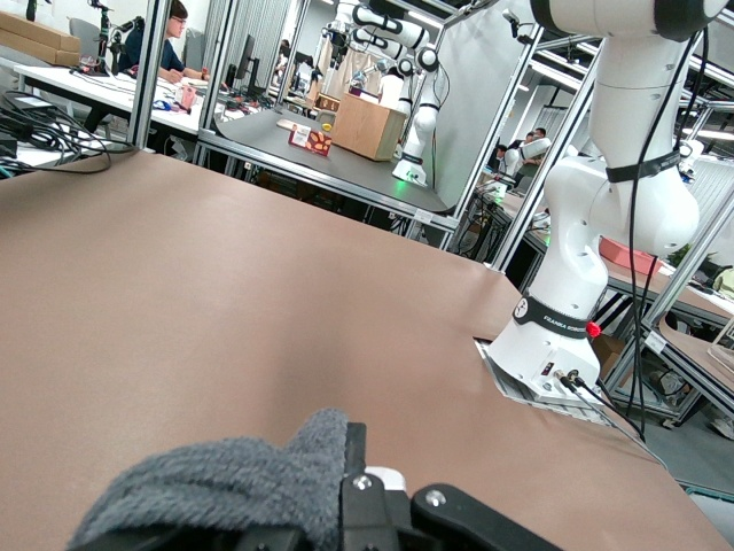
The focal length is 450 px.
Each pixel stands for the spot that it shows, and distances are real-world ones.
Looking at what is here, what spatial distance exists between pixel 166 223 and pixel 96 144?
496 millimetres

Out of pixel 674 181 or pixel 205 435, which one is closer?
pixel 205 435

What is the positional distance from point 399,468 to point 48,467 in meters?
0.340

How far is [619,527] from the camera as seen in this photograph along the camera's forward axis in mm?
550

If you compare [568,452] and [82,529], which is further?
[568,452]

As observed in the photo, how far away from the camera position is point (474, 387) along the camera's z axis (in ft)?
2.433

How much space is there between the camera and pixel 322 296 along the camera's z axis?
0.856m

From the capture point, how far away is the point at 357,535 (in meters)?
0.089

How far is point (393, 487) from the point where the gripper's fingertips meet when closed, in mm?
29

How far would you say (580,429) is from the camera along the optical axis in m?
0.739

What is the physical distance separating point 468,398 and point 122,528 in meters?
0.658

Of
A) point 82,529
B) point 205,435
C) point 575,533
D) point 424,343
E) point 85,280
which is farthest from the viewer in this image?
point 424,343

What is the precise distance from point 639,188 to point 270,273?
2.124ft

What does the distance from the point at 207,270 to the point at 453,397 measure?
47.3cm

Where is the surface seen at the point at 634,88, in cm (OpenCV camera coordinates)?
(35.8, -25.9, 59.6)

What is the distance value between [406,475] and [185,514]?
44.7 cm

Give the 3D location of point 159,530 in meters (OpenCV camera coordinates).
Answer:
(-0.046, 0.055, 0.097)

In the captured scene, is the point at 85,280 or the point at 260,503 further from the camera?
the point at 85,280

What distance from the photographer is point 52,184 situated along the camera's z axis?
87.4 centimetres

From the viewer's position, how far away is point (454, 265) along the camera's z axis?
1.409 m

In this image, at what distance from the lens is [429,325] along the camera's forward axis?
91.3cm

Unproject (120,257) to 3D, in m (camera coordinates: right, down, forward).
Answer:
(-0.406, -0.037, 0.718)

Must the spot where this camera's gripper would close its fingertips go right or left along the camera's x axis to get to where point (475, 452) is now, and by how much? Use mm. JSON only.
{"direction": "right", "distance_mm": 149}

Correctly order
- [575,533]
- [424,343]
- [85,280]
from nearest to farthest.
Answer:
[575,533], [85,280], [424,343]

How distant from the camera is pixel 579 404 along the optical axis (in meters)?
0.828

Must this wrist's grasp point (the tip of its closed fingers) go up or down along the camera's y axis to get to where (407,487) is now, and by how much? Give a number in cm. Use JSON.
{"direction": "down", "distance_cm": 16.6}

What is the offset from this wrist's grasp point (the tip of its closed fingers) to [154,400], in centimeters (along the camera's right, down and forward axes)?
(-22.0, 6.5, 30.7)
